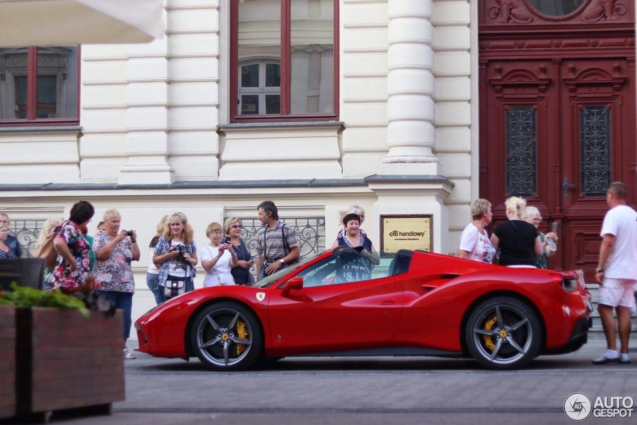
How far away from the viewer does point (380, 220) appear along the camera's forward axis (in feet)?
48.9

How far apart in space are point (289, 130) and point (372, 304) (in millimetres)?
6413

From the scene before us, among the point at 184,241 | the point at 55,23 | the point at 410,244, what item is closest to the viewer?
the point at 55,23

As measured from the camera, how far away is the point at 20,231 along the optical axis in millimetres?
16172

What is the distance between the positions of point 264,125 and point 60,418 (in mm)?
9601

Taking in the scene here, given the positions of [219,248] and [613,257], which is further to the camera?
[219,248]

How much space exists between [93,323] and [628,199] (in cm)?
1056

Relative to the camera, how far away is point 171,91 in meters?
16.1

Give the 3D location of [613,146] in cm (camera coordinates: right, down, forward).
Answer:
(419, -94, 1574)

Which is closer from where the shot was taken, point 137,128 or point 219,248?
point 219,248

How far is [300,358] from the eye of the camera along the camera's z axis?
11.7 meters

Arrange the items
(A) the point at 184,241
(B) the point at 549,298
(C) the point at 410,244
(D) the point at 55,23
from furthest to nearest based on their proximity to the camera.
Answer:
(C) the point at 410,244 > (A) the point at 184,241 > (B) the point at 549,298 > (D) the point at 55,23

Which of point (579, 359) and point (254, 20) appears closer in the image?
point (579, 359)

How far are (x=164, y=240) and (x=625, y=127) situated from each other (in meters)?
7.12

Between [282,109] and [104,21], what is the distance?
367 inches

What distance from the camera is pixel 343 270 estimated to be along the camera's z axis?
33.7 feet

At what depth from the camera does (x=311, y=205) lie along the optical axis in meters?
15.5

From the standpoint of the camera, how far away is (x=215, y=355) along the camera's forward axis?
10.3m

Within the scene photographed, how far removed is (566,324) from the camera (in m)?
9.73

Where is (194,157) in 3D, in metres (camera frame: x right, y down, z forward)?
(-1.80, -0.79, 16.03)

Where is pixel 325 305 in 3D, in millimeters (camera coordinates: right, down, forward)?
(65, 840, 10000)

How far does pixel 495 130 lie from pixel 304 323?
6.93 metres

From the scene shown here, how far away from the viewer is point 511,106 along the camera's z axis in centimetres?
1606
